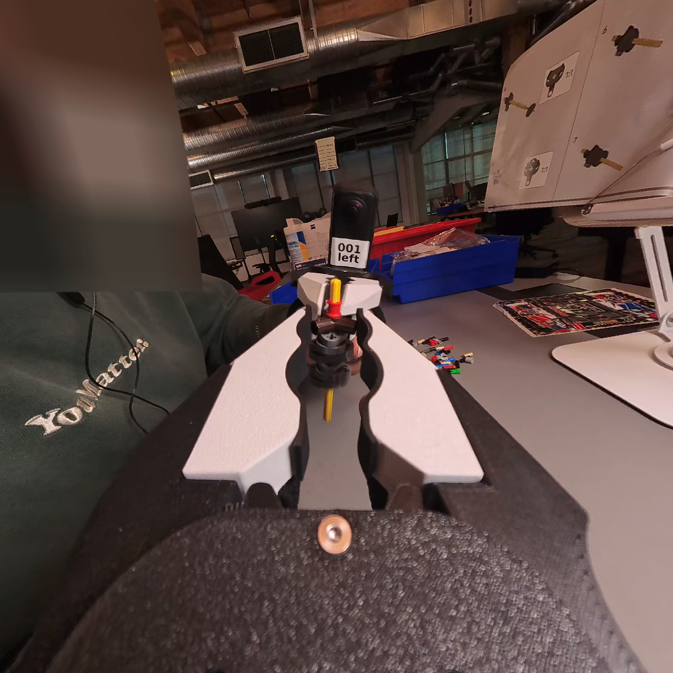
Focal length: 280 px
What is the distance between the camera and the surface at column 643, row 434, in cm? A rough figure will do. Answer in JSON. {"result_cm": 22}
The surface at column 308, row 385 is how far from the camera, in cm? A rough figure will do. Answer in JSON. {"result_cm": 40}
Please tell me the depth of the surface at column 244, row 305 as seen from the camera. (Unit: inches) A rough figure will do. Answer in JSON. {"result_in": 18}
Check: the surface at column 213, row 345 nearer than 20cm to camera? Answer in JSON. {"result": false}
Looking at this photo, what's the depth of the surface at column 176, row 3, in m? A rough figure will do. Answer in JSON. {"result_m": 2.61}
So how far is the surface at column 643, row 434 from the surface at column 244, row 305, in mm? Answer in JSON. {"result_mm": 481}
